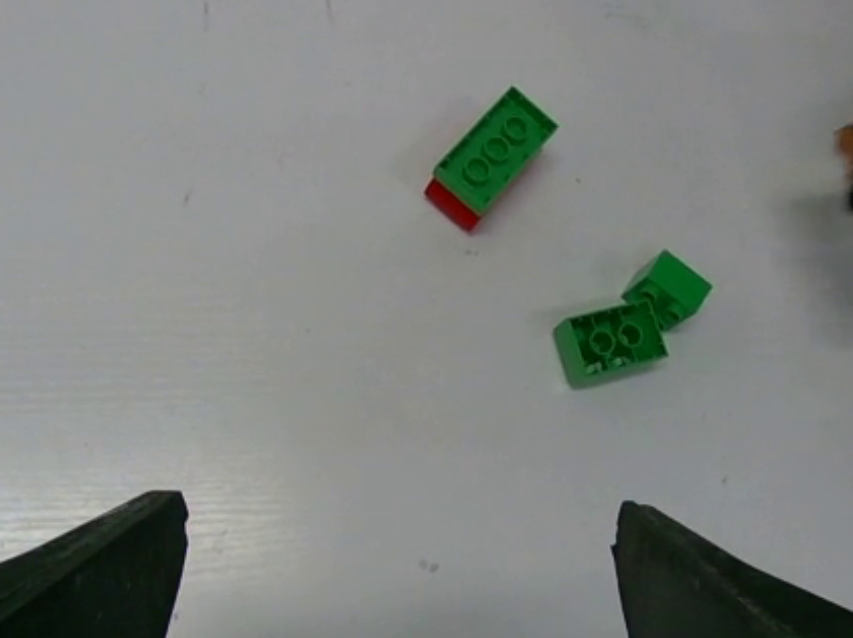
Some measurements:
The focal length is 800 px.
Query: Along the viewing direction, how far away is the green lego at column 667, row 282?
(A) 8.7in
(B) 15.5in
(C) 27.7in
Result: (B) 15.5in
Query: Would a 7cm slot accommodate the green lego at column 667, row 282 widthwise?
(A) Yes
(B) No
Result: (A) Yes
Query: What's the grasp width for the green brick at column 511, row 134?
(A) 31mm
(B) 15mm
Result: (A) 31mm
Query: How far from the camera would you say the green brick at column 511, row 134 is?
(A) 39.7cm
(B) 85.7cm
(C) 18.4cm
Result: (A) 39.7cm
